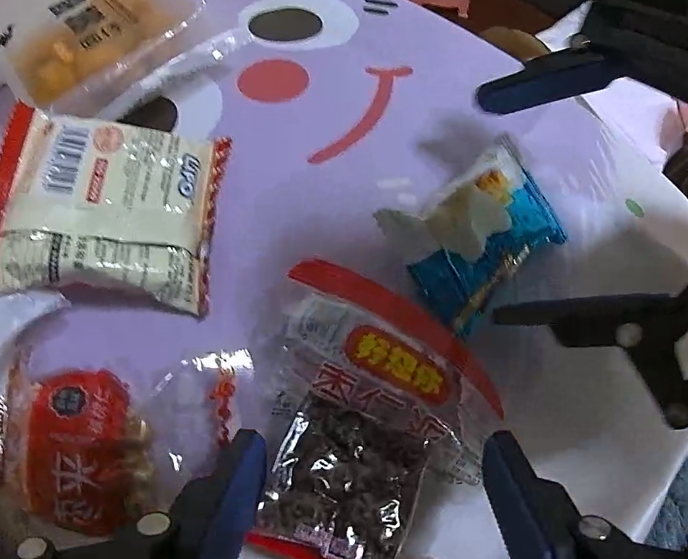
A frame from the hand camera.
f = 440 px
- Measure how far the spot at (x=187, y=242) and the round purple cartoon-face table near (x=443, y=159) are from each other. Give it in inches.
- roughly 4.4 inches
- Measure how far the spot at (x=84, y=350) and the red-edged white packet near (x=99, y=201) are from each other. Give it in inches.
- roughly 2.0 inches
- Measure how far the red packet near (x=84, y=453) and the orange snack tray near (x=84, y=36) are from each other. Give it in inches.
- roughly 6.3 inches
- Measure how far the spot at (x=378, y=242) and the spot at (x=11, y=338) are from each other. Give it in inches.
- roughly 5.2 inches
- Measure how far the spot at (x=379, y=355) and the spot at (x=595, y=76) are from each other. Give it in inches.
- roughly 4.8 inches
